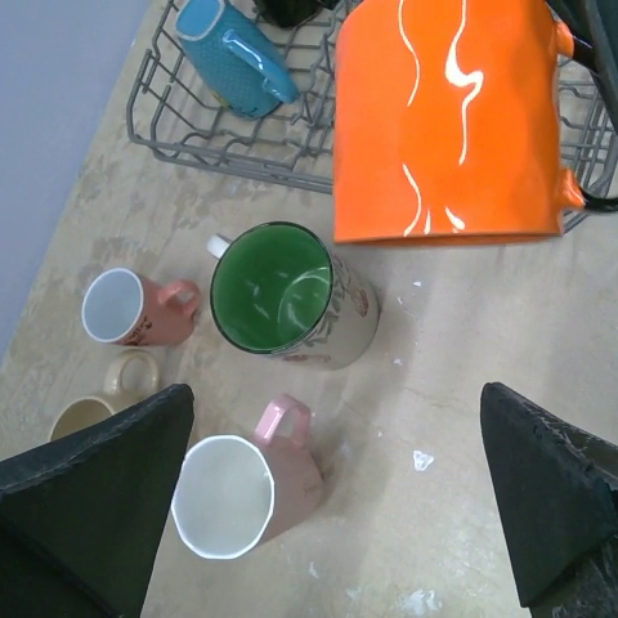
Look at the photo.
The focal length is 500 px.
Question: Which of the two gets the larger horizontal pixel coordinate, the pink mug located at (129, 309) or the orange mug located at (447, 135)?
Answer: the orange mug

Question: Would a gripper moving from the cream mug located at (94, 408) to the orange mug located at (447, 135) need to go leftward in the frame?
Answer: no

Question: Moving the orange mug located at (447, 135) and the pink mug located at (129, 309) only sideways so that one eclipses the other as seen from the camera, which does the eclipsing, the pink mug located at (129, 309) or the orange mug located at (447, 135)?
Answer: the orange mug

